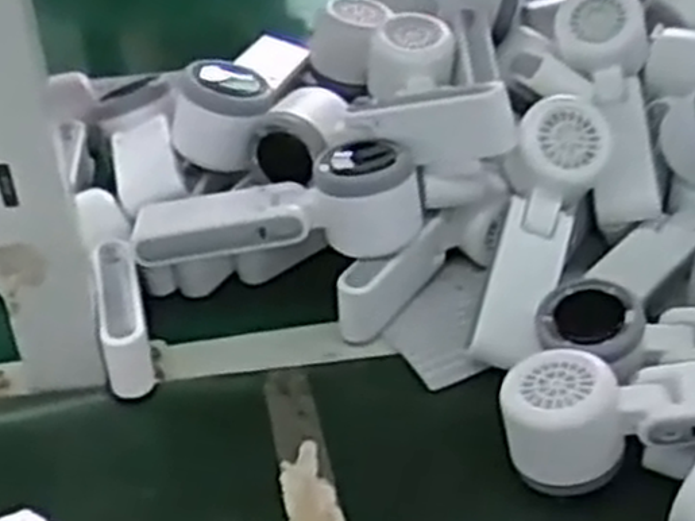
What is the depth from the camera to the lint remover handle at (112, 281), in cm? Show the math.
Edges: (97, 188), (134, 399)
Actual span across the line of sight ≈ 12.3 cm
Span in the image = √((134 − 97)² + (399 − 188)²) = 214 px
Focal length ≈ 1070 px
Distance = focal length × actual span / span in the image = 1070 × 12.3 / 214 = 61.5 cm
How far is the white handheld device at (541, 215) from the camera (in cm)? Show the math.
Edges: (579, 98), (483, 362)
Actual span across the line of sight ≈ 16.3 cm
Span in the image = √((579 − 483)² + (362 − 98)²) = 281 px
Distance = focal length × actual span / span in the image = 1070 × 16.3 / 281 = 62.1 cm
